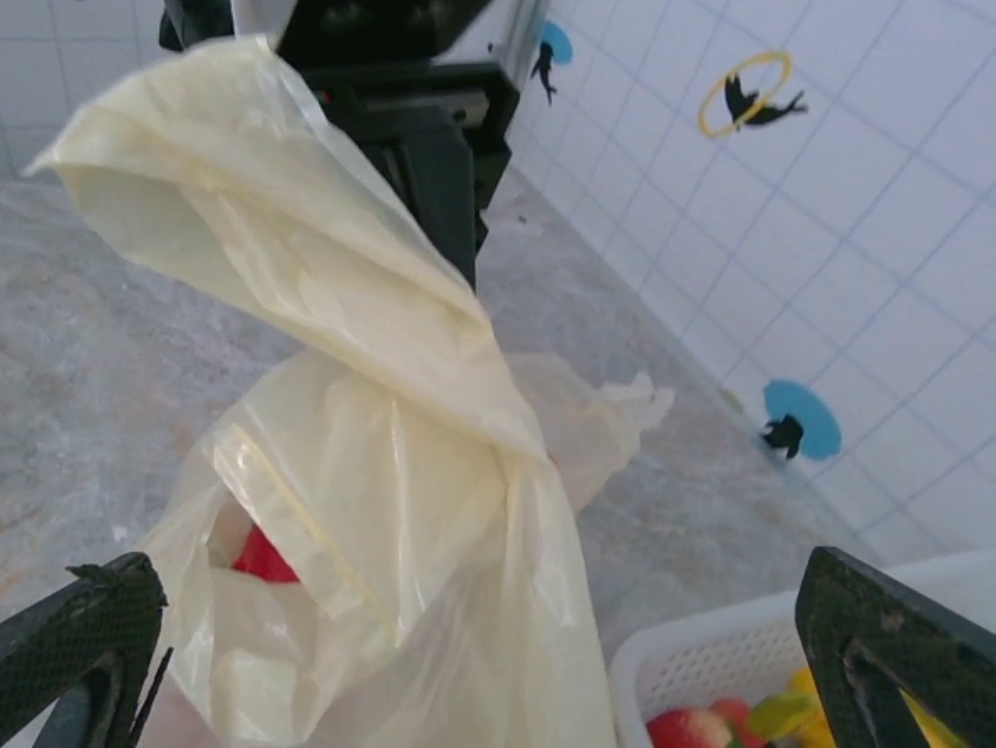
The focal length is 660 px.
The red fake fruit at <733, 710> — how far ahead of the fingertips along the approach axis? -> 0.185 m
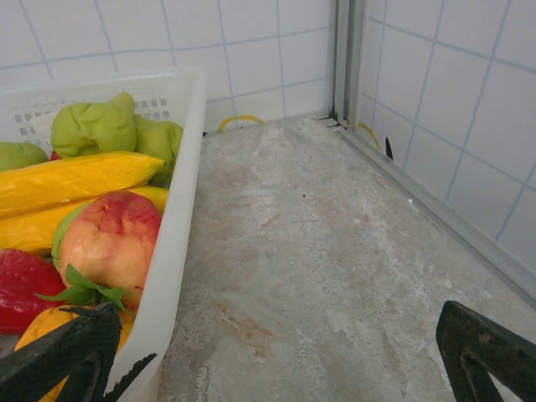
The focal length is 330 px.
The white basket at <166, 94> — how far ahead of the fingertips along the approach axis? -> 0.294 m
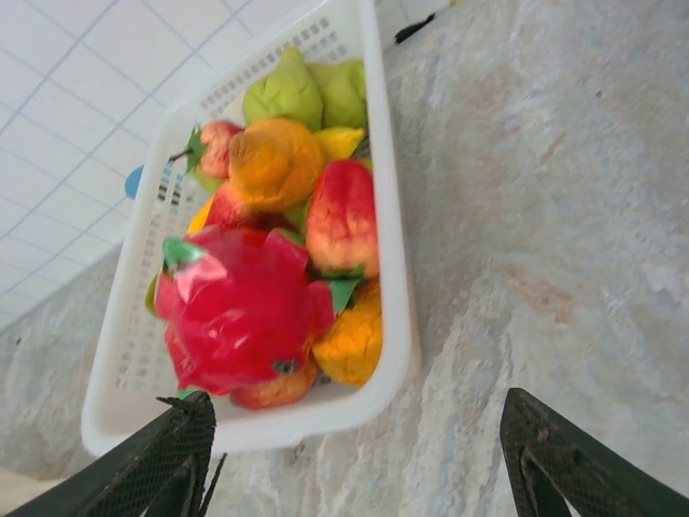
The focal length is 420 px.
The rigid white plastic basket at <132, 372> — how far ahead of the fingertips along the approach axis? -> 0.186 m
